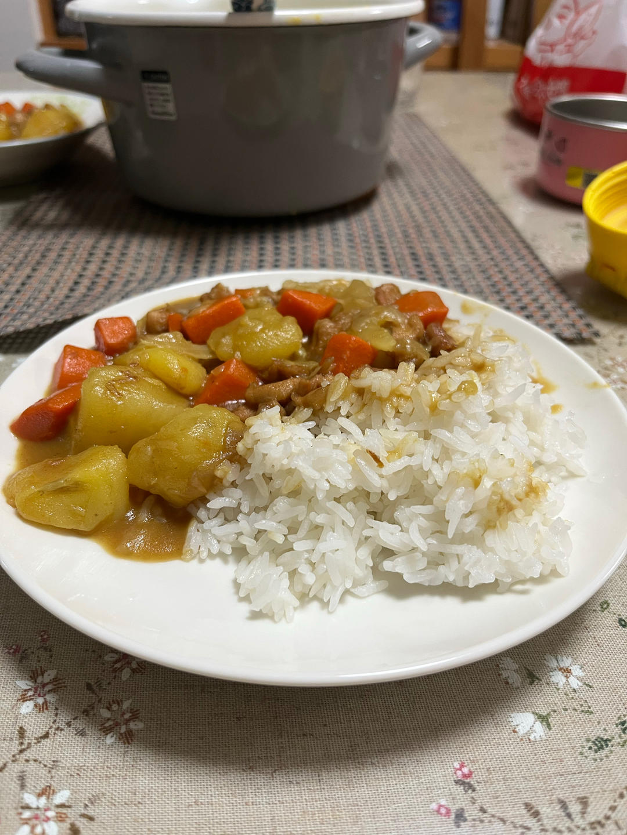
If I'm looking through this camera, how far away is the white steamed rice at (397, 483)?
about 0.35 meters
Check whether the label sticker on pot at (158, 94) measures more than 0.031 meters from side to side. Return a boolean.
false
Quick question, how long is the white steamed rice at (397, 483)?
about 0.16 meters
